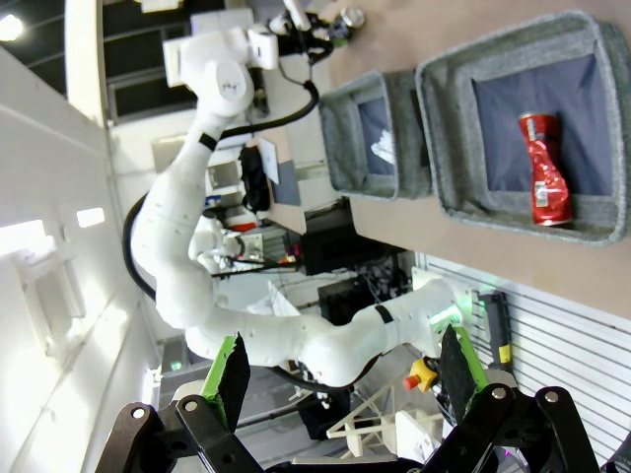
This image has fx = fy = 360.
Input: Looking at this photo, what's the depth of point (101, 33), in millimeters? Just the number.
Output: 4546
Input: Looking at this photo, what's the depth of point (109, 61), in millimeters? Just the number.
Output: 4824
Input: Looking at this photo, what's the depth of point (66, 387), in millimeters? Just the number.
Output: 2017
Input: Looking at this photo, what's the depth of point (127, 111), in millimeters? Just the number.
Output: 5158
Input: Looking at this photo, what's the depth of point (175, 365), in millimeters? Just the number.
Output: 4701
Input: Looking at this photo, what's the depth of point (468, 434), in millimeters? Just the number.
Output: 78
